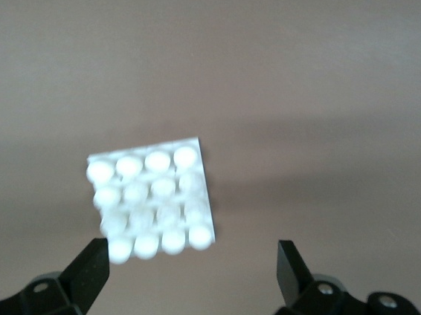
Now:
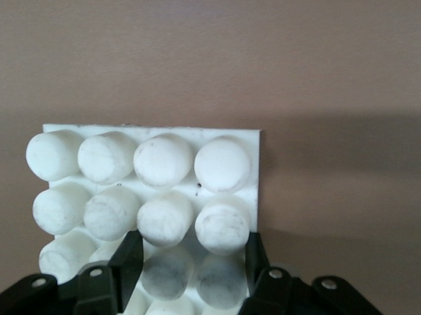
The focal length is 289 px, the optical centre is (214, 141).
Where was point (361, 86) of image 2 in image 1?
[47, 131]
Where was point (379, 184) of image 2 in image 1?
[66, 172]
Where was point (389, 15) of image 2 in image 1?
[51, 101]
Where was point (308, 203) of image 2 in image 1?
[37, 186]
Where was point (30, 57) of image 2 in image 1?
out of view
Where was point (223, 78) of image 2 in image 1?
out of view
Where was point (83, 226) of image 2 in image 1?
out of view
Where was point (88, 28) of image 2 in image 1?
out of view
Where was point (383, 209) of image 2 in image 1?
[70, 184]
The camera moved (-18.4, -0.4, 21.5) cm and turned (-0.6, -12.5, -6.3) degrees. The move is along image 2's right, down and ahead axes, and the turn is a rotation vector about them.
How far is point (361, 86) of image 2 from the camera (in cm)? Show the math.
Same point in image 1: (47, 131)
Lens distortion: small
With the camera's turn undone = (47, 131) rotated by (0.6, 12.5, 6.3) degrees = (125, 116)
Disparity in x = 125 - 361 = -236 px
Pixels from centre = 125 - 214 = -89 px
Depth = (focal length * move right - pixels from centre * move ahead) / disparity = (289 * (-18.4) - (-89) * 21.5) / (-236) = (-5317.6 - (-1913.5)) / (-236) = -3404.1 / (-236) = 14.4 cm
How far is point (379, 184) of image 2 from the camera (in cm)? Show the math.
Same point in image 1: (66, 172)
Lens distortion: small
With the camera's turn undone = (66, 172) rotated by (0.6, 12.5, 6.3) degrees = (137, 155)
Disparity in x = 137 - 379 = -242 px
Pixels from centre = 137 - 214 = -77 px
Depth = (focal length * move right - pixels from centre * move ahead) / disparity = (289 * (-18.4) - (-77) * 21.5) / (-242) = (-5317.6 - (-1655.5)) / (-242) = -3662.1 / (-242) = 15.1 cm
